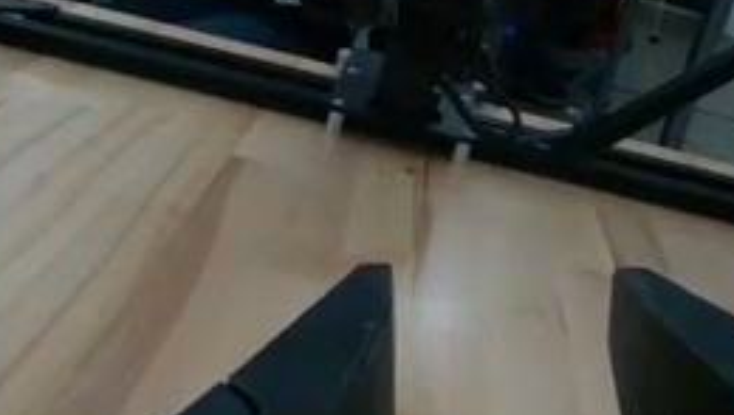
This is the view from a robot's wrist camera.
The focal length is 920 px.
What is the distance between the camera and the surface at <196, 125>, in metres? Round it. 0.71 metres
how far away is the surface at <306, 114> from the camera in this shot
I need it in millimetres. 799 millimetres
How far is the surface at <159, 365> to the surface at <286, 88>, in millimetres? 449 millimetres
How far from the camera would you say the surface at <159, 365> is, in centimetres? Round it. 41 centimetres
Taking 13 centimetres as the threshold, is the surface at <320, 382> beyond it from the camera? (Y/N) N
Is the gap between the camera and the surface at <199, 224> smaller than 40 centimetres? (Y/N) N
